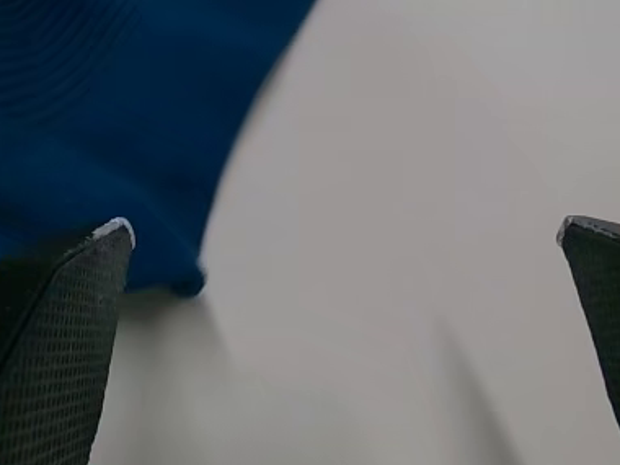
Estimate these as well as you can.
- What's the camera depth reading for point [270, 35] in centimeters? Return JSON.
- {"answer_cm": 19.9}
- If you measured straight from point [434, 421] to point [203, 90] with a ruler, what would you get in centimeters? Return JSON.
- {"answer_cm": 10.8}
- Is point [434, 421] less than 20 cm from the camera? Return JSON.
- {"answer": true}
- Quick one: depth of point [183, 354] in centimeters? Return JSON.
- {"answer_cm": 14.7}
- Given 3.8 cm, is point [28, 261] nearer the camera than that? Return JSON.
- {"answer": false}
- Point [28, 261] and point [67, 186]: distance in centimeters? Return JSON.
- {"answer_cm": 7.9}
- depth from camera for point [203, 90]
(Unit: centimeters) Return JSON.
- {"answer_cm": 17.9}
